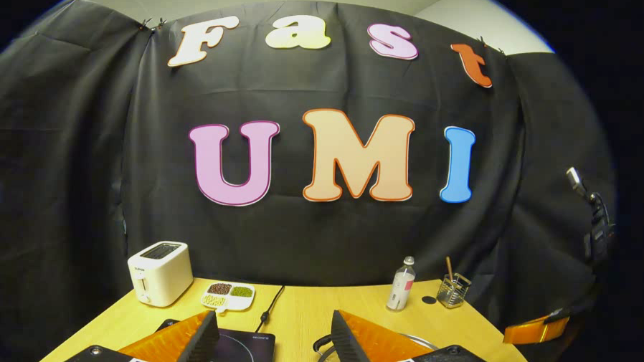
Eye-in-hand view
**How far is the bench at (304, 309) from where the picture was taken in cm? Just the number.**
55.3

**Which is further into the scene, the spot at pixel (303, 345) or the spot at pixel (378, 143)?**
spot at pixel (378, 143)

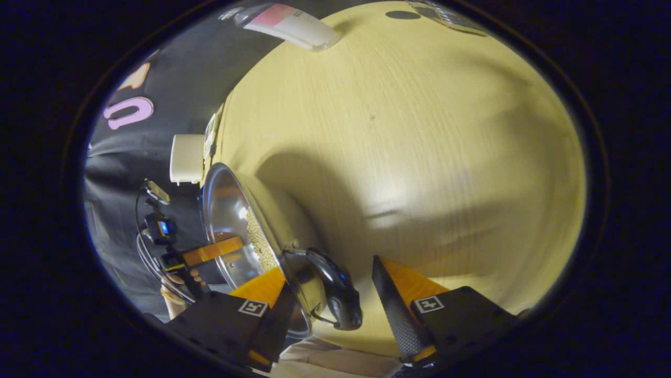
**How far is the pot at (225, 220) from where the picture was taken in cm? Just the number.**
24.2

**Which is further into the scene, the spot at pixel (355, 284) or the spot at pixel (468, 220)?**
spot at pixel (355, 284)

